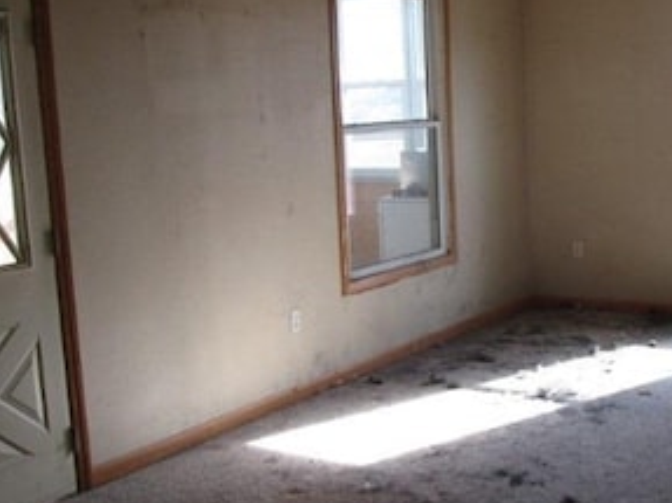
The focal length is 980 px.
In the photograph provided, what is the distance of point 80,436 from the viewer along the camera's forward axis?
405 centimetres

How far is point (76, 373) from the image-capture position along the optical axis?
13.1ft

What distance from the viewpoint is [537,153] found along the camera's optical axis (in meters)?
6.73

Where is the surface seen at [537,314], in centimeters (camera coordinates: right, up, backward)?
(136, -43, -656)

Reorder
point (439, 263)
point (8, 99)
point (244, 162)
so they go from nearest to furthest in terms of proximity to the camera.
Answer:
1. point (8, 99)
2. point (244, 162)
3. point (439, 263)

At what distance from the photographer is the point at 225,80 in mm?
4504

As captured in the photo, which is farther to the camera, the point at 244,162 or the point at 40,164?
the point at 244,162

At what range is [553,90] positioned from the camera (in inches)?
259

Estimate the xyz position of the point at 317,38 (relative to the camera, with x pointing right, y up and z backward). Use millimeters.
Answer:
(-91, 1069, -4938)

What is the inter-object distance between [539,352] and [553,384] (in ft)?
2.18

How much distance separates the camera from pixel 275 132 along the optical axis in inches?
188

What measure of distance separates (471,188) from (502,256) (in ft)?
2.06

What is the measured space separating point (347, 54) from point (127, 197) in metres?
1.71

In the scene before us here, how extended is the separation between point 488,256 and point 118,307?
115 inches

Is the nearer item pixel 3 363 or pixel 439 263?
pixel 3 363

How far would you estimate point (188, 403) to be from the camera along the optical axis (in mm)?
4478

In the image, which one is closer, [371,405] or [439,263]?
[371,405]

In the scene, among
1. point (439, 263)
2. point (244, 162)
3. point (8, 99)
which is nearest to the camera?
point (8, 99)

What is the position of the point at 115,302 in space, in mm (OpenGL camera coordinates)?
(-866, -199, -4145)

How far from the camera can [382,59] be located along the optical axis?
5676mm

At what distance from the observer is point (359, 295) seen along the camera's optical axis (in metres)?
5.36

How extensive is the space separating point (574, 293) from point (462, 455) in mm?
2925

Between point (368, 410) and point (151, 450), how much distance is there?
1.02m
